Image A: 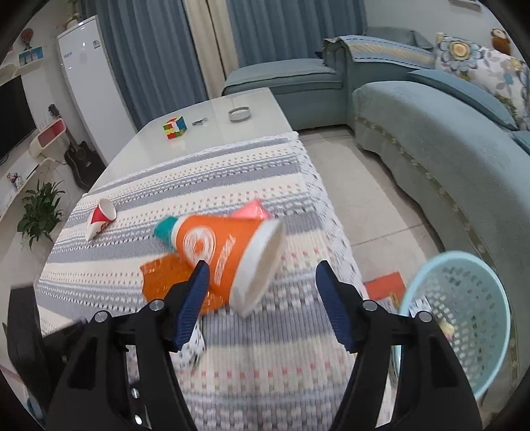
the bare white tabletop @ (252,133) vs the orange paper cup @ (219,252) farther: The bare white tabletop
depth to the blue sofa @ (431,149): 496mm
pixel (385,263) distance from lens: 588mm
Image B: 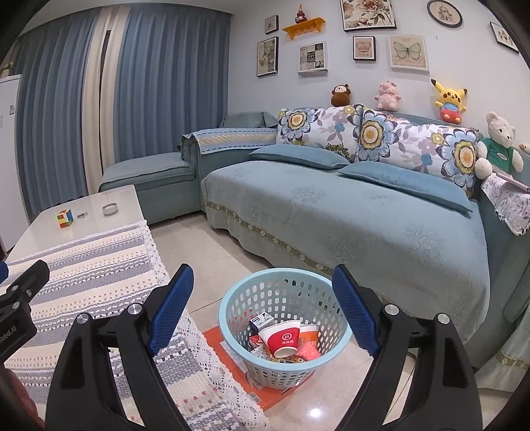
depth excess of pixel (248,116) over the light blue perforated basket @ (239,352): 1703mm
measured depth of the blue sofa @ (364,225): 566mm
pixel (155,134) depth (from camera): 2013mm
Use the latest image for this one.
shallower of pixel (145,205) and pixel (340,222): Pixel (340,222)
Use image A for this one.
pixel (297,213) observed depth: 273mm
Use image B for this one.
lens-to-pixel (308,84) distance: 1504mm
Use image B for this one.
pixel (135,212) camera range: 664mm
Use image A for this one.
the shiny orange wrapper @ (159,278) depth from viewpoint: 215mm
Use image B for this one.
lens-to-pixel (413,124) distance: 813mm
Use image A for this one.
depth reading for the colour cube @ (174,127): 586mm
